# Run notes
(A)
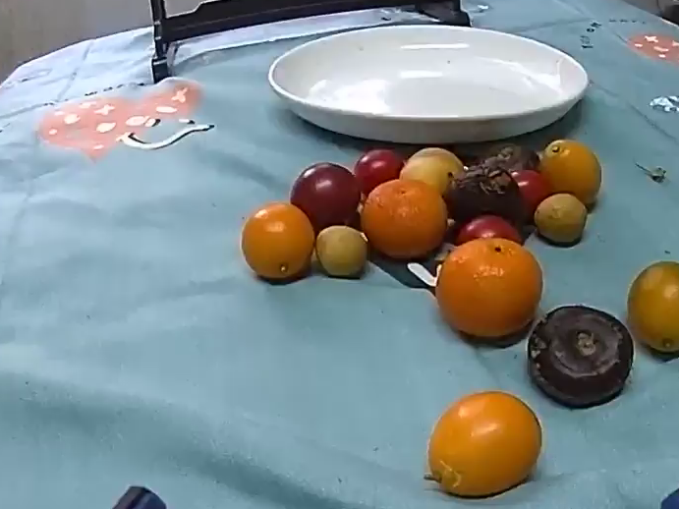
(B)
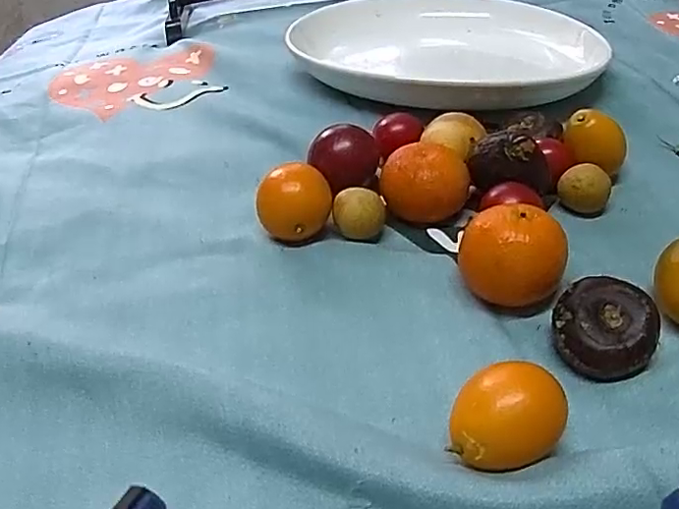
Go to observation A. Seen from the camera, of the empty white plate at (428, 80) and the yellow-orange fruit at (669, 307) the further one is the empty white plate.
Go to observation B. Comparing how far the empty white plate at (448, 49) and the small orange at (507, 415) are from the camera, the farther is the empty white plate.
